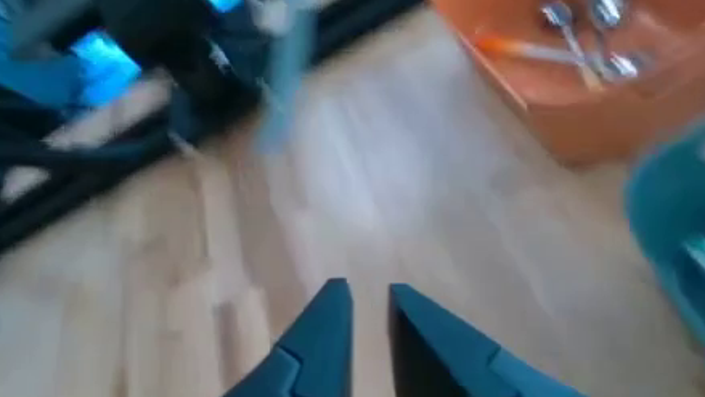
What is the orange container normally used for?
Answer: Holding or storing items
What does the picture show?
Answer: A blurry view of a wooden surface with an orange container holding shiny metal utensils, part of a teal container, dark equipment at the upper left and the dark gripper fingers at the bottom.
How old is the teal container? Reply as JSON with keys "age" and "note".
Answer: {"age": null, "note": "The container's age can't be told from the photo."}
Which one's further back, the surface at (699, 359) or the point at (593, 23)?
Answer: the point at (593, 23)
